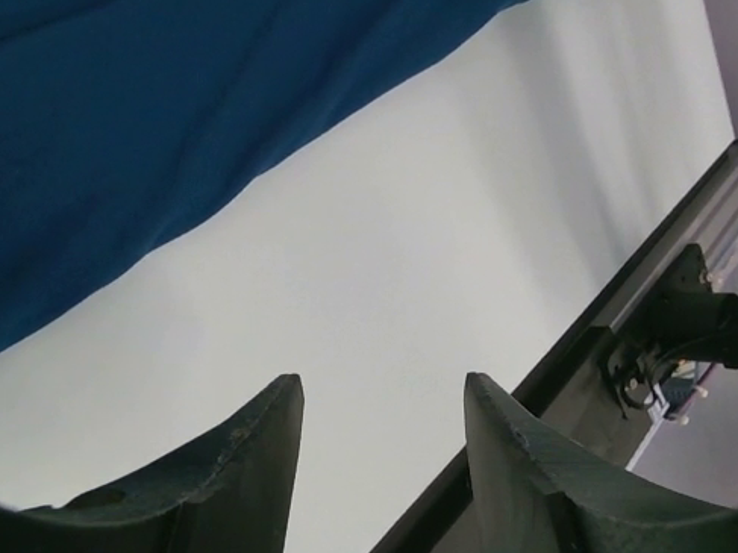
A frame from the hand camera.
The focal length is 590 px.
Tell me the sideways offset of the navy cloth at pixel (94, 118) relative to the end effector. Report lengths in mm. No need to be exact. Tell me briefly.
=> 124 mm to the left, more or less.
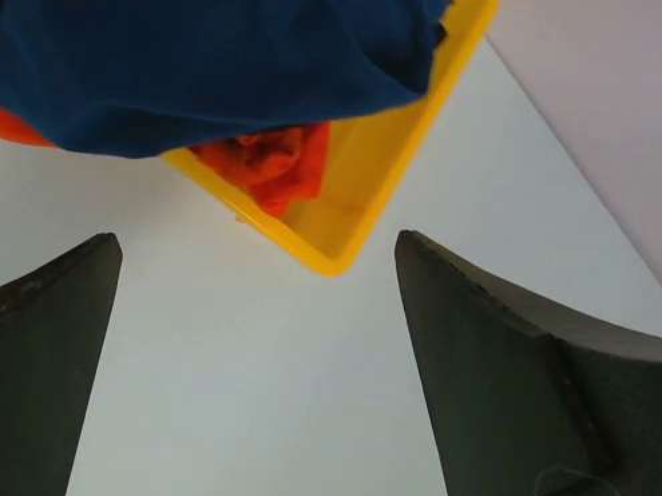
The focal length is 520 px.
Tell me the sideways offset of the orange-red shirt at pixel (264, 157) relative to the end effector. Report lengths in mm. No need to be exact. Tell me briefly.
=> 3 mm to the right, more or less.
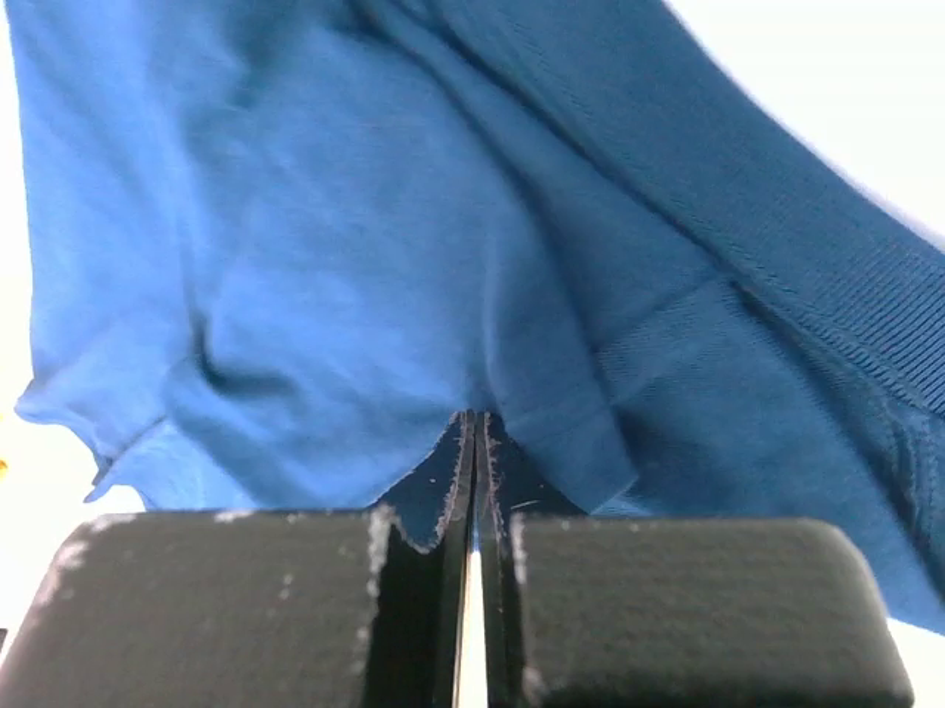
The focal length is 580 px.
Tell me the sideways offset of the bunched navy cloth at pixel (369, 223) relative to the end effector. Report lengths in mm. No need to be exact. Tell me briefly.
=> 24 mm to the left, more or less.
